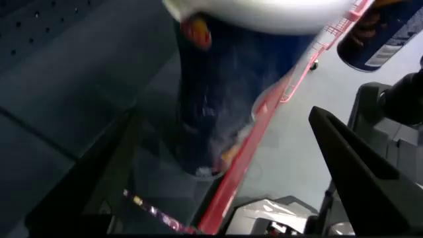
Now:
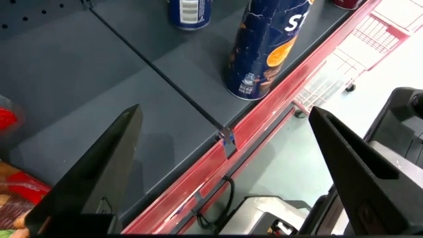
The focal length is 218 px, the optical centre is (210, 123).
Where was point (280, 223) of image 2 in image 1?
[274, 222]
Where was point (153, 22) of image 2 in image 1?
[72, 95]
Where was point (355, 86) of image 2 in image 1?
[317, 64]
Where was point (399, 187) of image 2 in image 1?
on the gripper
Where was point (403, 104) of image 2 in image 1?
[372, 104]
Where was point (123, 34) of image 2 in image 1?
[33, 123]
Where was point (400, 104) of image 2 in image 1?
[368, 105]
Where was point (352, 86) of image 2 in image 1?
[315, 64]
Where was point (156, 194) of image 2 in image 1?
out of view
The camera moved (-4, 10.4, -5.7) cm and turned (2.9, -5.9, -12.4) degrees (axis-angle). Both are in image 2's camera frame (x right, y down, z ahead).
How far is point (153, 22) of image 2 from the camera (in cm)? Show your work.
Same point in image 1: (72, 95)
Lens distortion: small
Without the rotation = (72, 95) rotated by (-2.9, 5.9, 12.4) degrees = (110, 83)
Disparity in y = 83 - 22 = 61 px
Pixels from centre = 83 - 123 = -40 px
Depth = (focal length * move down - pixels from centre * move ahead) / disparity = (218 * 10.4 - (-40) * (-5.7)) / 61 = (2267.2 - 228) / 61 = 2039.2 / 61 = 33.4 cm
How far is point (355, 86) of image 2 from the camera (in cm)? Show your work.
Same point in image 1: (317, 64)
Lens distortion: small
Without the rotation = (317, 64) rotated by (-2.9, 5.9, 12.4) degrees = (355, 100)
Disparity in y = 100 - 86 = 14 px
Pixels from centre = 100 - 123 = -23 px
Depth = (focal length * move down - pixels from centre * move ahead) / disparity = (218 * 10.4 - (-23) * (-5.7)) / 14 = (2267.2 - 131.1) / 14 = 2136.1 / 14 = 152.6 cm
